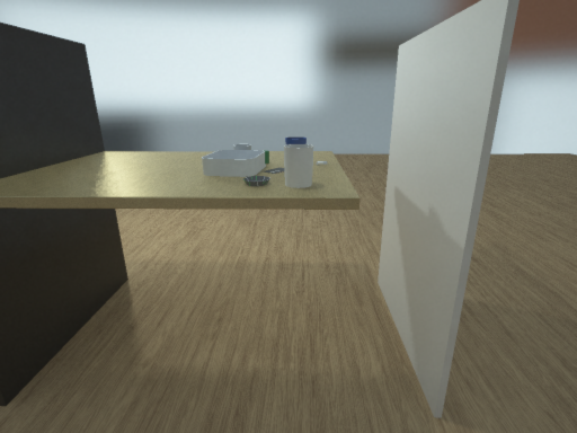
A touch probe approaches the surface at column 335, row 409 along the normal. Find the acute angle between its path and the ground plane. Approximately 90°
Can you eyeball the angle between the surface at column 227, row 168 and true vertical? Approximately 0°
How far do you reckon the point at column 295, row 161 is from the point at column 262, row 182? Approximately 104 mm
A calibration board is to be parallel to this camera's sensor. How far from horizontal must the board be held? Approximately 71°
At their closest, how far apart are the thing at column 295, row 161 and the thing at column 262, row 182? Approximately 40 mm
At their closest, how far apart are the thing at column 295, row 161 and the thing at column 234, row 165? Approximately 115 mm
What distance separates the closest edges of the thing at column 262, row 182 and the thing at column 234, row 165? Approximately 63 mm
